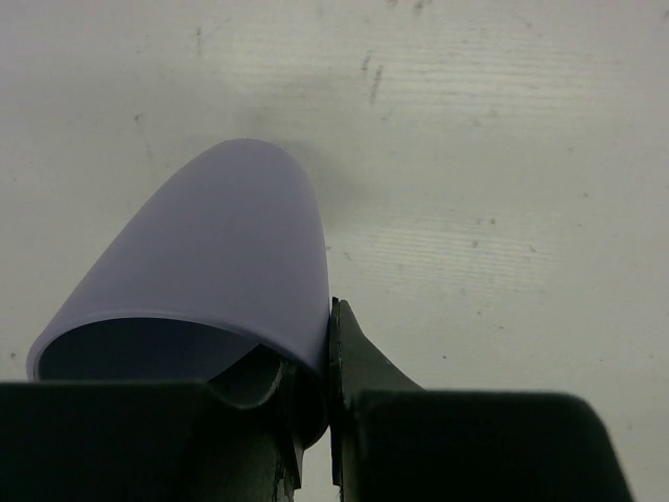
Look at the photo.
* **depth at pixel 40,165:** 8.8 in.
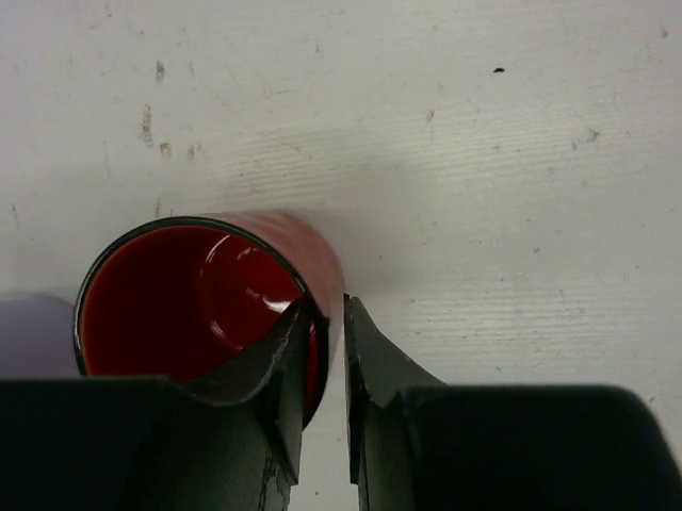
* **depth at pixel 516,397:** 1.4 in.
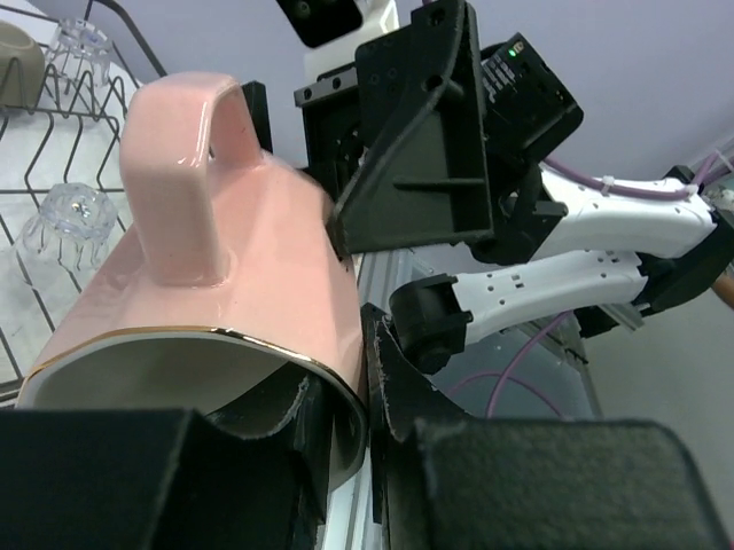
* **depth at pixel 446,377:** 25.5 in.
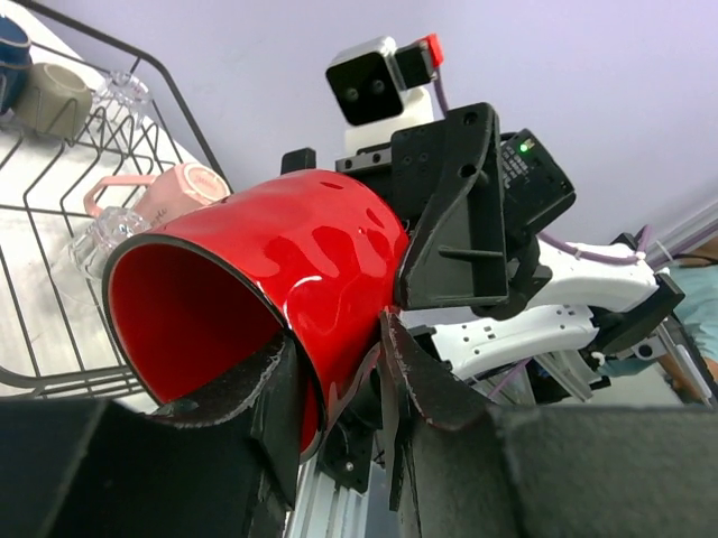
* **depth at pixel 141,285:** 6.0 in.
